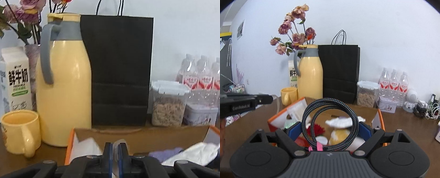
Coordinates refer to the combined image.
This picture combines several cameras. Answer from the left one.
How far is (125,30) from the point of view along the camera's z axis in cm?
55.0

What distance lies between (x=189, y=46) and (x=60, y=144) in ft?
1.781

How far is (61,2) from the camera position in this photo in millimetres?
414

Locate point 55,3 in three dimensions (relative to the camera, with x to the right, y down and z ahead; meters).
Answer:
(-0.141, -0.221, 0.465)

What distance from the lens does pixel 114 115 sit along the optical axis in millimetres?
601

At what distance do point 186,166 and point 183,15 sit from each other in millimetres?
675

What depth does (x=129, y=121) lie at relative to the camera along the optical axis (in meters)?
0.604

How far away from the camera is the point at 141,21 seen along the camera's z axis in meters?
0.535

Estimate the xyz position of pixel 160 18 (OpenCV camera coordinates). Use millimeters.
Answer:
(174, -247, 648)

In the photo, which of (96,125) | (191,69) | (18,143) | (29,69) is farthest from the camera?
(191,69)

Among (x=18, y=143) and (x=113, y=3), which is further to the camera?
(x=113, y=3)

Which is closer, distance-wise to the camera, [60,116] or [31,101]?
[60,116]

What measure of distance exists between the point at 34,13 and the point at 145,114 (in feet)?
1.397

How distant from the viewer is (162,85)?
599mm

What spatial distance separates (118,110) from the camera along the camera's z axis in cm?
59.8

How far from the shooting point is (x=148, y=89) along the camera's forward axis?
1.913ft

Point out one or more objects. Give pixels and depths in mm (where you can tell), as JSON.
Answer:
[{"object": "yellow mug", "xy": [21, 131], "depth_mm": 393}, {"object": "clear food container", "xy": [167, 103]}, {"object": "yellow thermos jug", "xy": [63, 91], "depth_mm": 434}, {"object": "milk carton", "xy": [16, 80], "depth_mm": 505}, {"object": "black paper bag", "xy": [119, 70], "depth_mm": 575}]

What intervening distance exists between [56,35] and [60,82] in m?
0.107
